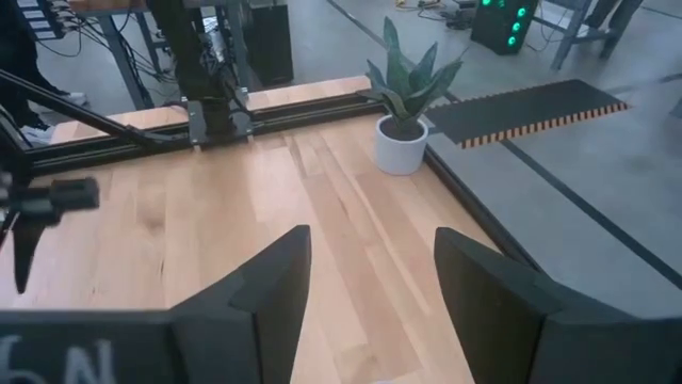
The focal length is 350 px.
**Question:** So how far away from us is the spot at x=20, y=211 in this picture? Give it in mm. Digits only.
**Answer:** 276

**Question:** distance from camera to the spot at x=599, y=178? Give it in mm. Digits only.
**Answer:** 2002

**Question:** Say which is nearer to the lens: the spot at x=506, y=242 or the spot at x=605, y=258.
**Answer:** spot at x=506, y=242

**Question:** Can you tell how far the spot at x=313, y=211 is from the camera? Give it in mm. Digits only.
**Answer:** 581

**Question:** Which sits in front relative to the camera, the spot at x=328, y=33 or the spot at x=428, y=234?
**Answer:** spot at x=428, y=234

